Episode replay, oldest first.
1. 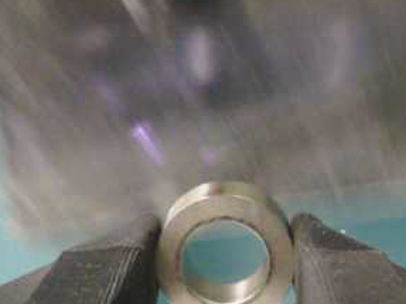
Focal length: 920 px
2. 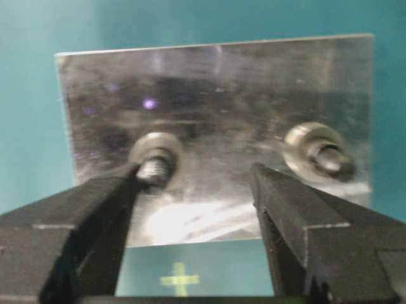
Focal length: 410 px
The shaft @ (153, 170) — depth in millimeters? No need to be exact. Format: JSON {"value_mm": 152}
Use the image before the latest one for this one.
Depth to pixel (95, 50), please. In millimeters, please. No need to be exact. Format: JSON {"value_mm": 202}
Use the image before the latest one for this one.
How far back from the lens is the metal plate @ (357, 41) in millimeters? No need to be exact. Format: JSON {"value_mm": 198}
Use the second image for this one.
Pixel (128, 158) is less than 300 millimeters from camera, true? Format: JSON {"value": true}
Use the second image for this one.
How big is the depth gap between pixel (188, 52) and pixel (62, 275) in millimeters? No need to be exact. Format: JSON {"value_mm": 100}
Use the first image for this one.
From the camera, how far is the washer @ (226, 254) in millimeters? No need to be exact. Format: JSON {"value_mm": 230}
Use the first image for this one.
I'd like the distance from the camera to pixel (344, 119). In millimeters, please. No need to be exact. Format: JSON {"value_mm": 200}
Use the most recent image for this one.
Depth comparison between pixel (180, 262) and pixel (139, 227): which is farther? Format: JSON {"value": "pixel (180, 262)"}
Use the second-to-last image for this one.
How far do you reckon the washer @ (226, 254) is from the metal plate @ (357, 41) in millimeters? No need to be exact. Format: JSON {"value_mm": 65}
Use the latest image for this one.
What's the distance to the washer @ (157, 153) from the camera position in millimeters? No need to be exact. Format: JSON {"value_mm": 171}
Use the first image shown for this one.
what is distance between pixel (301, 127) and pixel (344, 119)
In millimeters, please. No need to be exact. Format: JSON {"value_mm": 9}
